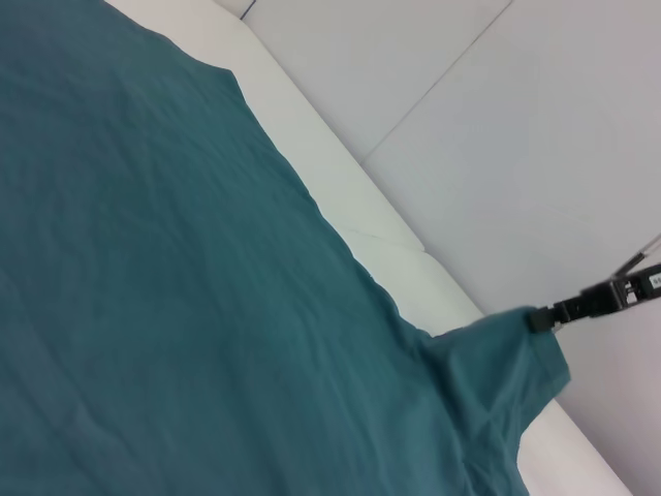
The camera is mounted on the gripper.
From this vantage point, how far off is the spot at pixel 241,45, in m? 0.948
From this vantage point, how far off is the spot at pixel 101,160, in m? 0.413
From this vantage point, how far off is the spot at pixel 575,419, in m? 0.774
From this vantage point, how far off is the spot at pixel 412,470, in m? 0.406
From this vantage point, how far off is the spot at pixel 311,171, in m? 0.749
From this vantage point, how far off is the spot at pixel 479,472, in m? 0.455
